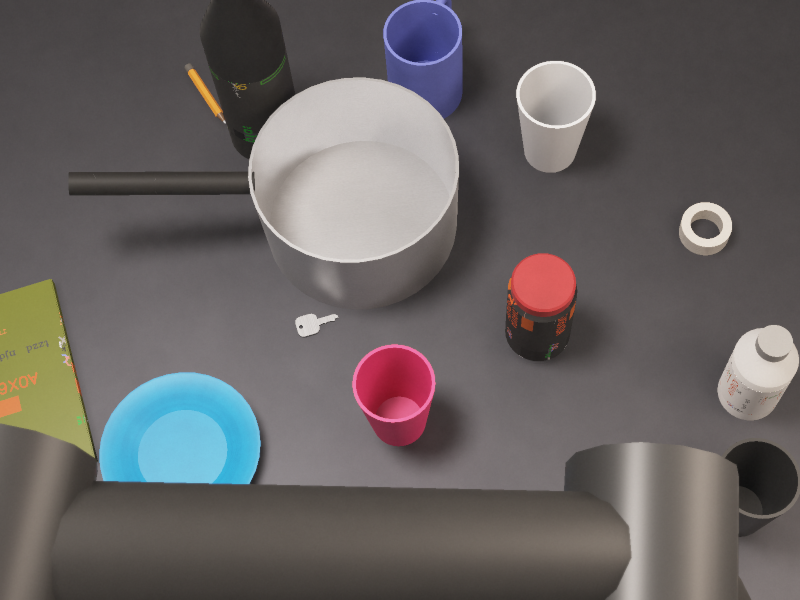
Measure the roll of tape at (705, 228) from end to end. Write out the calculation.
Real span ≈ 5.3 cm
Endpoints: (697, 253), (713, 204)
Span in pixels = √((713 - 697)² + (253 - 204)²) = 52 px
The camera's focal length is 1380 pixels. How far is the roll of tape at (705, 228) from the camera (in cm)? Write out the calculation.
Depth = focal length × real span / span in pixels = 1380 × 5.3 / 52 = 140.7 cm
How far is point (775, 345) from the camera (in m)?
1.201
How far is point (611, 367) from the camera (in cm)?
133.7
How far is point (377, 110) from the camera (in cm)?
139.2
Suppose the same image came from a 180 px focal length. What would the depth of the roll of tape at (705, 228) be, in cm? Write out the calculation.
Depth = focal length × real span / span in pixels = 180 × 5.3 / 52 = 18.3 cm
